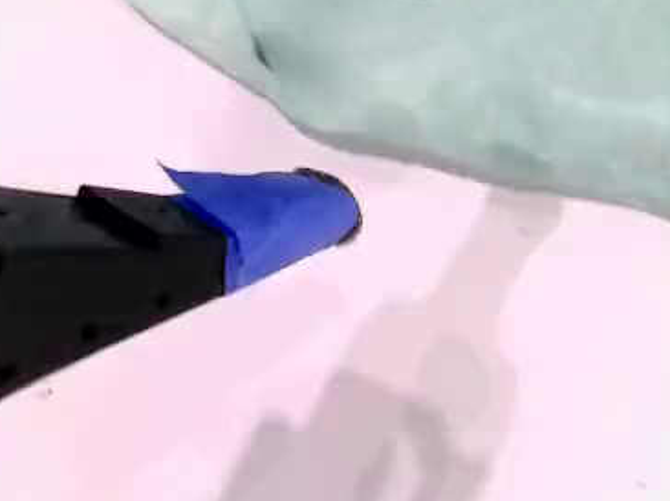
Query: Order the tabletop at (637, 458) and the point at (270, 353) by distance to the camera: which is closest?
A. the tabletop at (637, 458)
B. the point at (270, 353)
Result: A
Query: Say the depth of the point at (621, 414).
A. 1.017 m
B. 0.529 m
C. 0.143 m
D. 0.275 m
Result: C
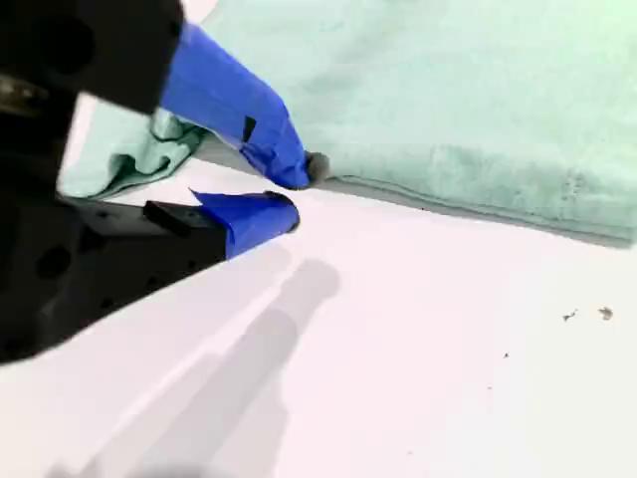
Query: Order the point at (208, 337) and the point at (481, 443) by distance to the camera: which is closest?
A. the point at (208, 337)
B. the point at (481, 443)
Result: B
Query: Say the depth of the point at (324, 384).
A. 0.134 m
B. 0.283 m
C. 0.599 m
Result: A
